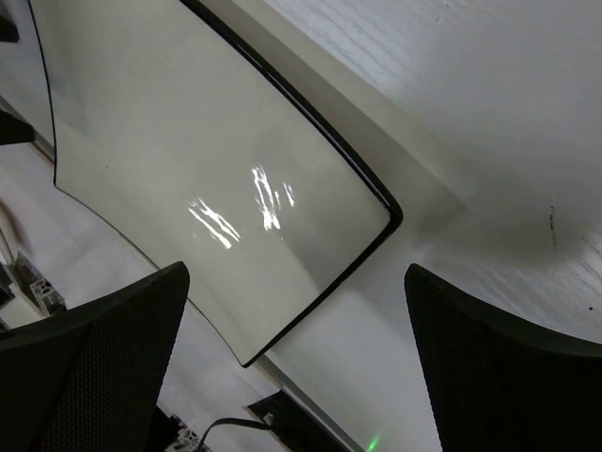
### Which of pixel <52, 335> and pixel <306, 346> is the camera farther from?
pixel <306, 346>

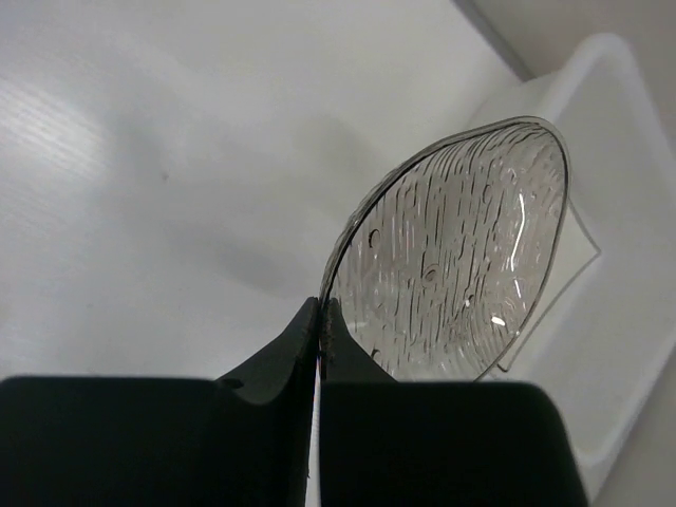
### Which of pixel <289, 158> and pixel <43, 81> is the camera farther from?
pixel <289, 158>

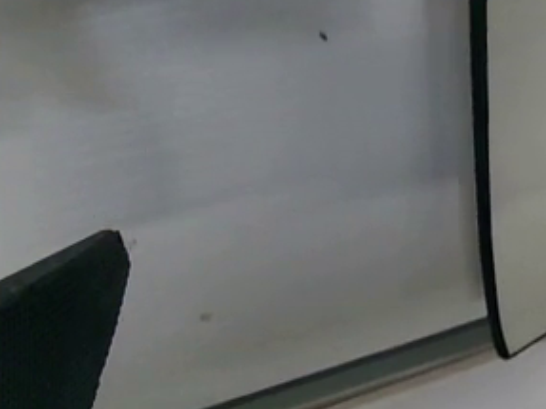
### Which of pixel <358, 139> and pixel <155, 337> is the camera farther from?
pixel <155, 337>

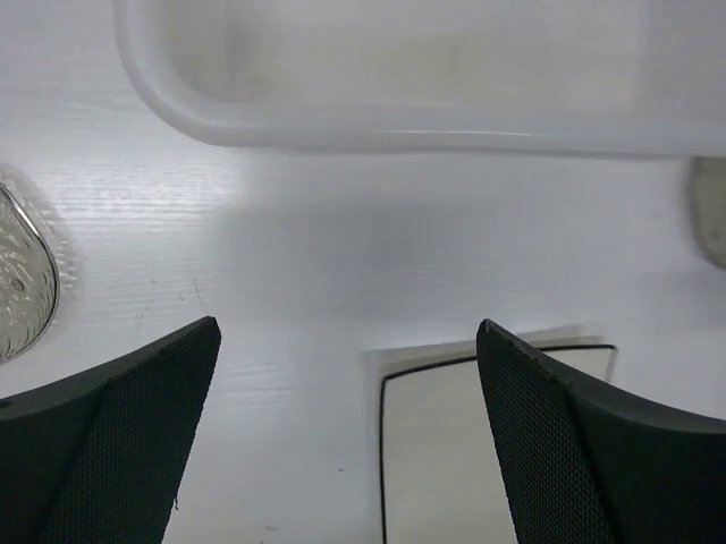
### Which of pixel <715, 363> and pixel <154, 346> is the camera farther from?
pixel <715, 363>

